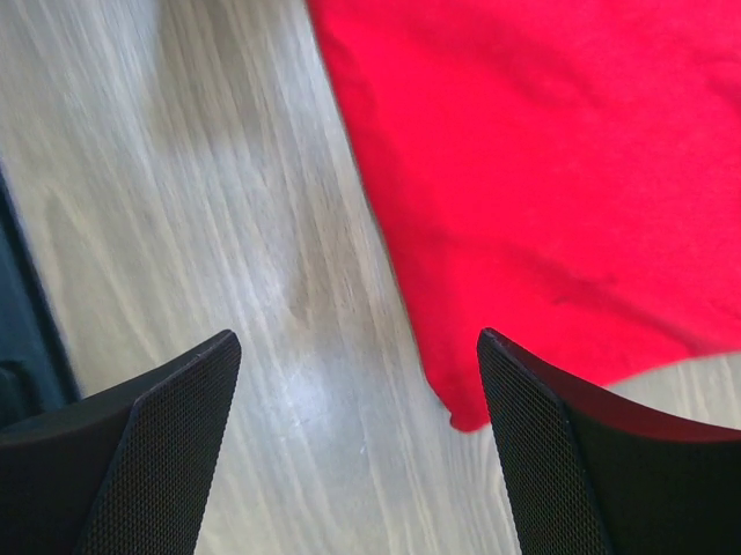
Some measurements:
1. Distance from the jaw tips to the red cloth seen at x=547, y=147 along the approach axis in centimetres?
Looks like 9.2 cm.
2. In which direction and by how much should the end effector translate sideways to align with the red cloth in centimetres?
8.4 cm right.
